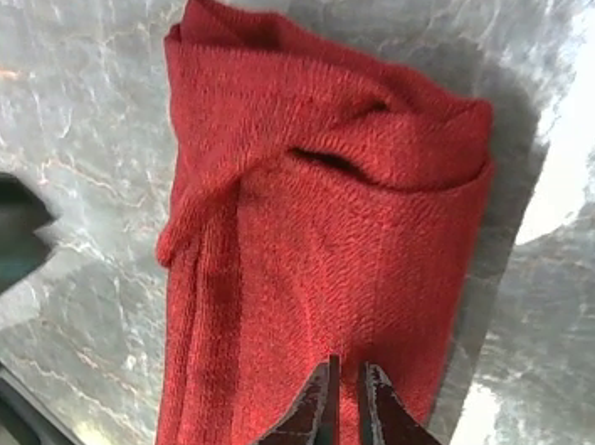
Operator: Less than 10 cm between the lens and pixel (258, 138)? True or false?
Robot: false
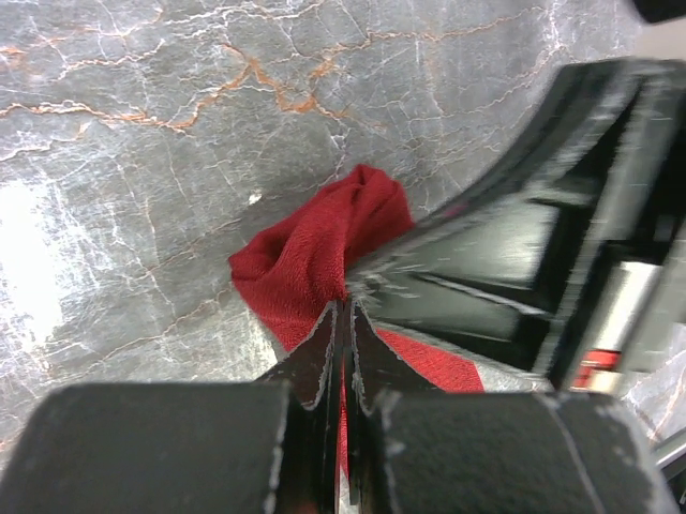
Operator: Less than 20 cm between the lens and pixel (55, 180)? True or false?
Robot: true
